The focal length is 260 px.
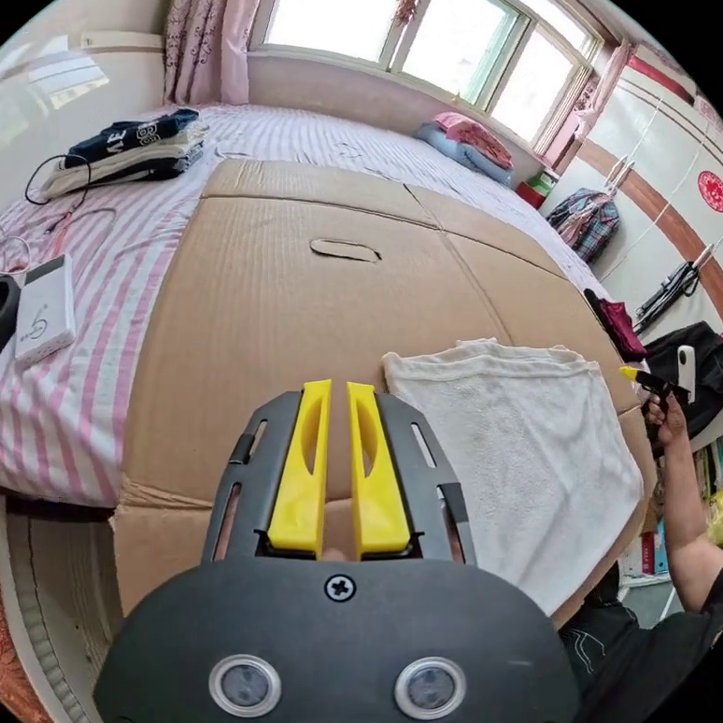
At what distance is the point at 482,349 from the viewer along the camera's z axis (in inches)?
15.36

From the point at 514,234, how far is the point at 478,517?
1.116 meters

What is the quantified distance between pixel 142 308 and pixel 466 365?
0.466 meters

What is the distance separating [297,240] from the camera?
0.436 meters

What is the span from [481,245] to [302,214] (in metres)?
0.525

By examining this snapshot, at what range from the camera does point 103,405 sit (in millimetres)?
201

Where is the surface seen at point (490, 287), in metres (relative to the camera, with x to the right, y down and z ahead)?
(0.304, -0.175, 0.570)

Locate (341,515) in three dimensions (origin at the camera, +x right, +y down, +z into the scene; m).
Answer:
(-0.016, 0.146, 0.224)

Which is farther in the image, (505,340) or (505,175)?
(505,175)

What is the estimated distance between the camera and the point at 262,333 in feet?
1.006

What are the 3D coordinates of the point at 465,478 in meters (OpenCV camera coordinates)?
(0.125, 0.133, 0.277)

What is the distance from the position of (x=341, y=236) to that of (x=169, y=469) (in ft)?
1.550

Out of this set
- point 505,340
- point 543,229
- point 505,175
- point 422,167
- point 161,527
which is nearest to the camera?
point 161,527

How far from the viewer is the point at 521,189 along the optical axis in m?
2.477

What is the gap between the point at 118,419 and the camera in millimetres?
201

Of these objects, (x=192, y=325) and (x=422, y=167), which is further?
(x=422, y=167)

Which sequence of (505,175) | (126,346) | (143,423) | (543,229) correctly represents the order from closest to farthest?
(143,423) < (126,346) < (543,229) < (505,175)

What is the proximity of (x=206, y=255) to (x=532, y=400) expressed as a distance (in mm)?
582

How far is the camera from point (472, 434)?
31.3 cm

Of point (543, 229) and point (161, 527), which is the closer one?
point (161, 527)

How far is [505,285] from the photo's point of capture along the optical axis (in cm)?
61.0

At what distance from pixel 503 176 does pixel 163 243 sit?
101.95 inches

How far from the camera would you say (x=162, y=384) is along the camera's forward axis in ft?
0.758
